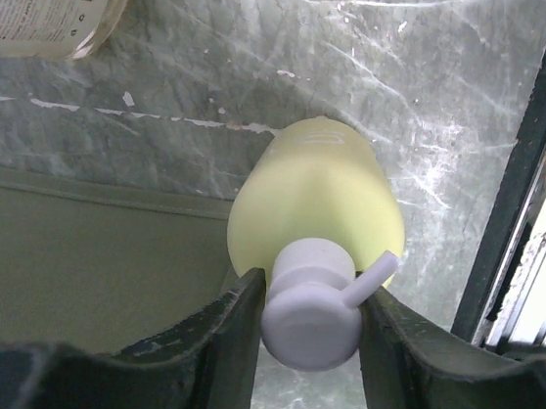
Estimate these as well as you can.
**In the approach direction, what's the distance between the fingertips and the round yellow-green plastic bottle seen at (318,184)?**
2.5 centimetres

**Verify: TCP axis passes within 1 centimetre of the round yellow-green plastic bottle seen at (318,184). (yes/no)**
no

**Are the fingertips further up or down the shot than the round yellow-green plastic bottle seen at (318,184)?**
down

